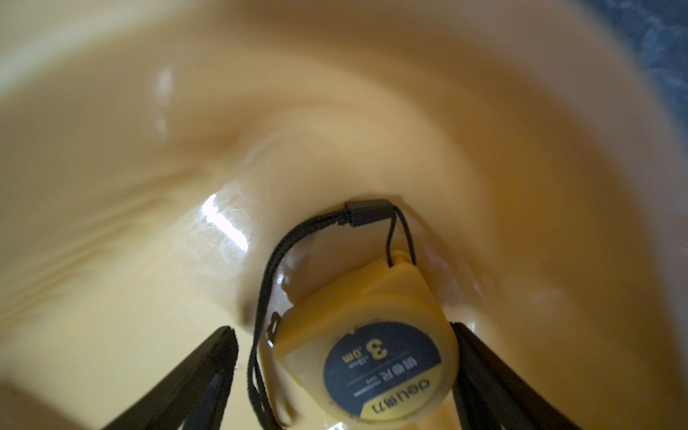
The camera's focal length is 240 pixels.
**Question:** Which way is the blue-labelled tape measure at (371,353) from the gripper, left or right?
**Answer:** right

